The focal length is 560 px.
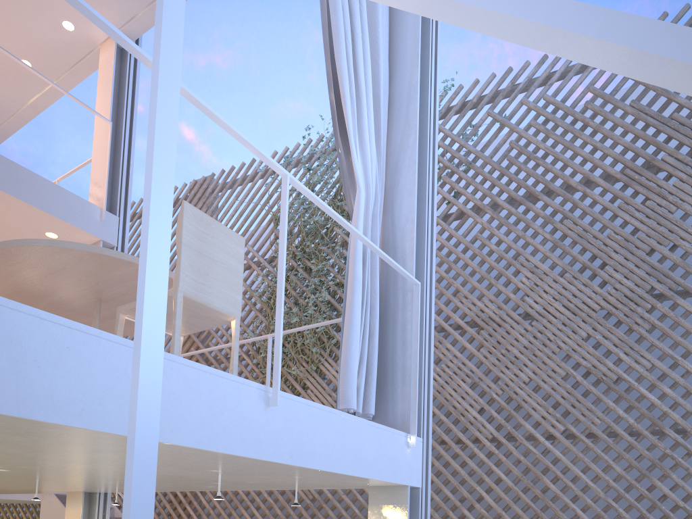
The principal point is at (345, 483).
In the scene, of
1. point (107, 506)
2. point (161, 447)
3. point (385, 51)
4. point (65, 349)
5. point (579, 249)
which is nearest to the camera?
point (65, 349)

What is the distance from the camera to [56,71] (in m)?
3.30

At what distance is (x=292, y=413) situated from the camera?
1297 mm

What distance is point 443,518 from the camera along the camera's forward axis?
362 cm

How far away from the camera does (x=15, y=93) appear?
11.4 feet

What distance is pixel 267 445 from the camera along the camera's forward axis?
1.22m

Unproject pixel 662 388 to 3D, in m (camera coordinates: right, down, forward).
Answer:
(1.73, -0.52, 3.04)

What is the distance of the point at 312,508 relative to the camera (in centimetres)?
402

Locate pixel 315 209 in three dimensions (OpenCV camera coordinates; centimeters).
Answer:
(-23, -208, 423)

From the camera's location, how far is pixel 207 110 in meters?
1.07

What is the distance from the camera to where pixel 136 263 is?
4.48 ft

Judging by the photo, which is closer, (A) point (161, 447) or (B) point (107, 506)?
(A) point (161, 447)

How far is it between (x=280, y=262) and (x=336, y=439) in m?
0.45

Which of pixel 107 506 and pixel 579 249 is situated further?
pixel 579 249

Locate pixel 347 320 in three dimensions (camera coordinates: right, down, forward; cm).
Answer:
(1, -50, 170)

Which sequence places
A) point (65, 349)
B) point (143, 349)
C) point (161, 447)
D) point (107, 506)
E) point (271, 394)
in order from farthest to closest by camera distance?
point (107, 506), point (271, 394), point (161, 447), point (65, 349), point (143, 349)

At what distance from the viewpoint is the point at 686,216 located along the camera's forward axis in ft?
10.2

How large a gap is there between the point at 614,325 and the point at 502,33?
3437 millimetres

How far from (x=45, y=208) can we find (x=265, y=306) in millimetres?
1872

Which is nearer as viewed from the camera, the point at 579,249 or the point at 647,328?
the point at 647,328

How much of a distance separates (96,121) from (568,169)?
141 inches

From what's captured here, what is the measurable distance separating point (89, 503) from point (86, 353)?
89.0 inches

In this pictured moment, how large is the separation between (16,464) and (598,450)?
286 centimetres
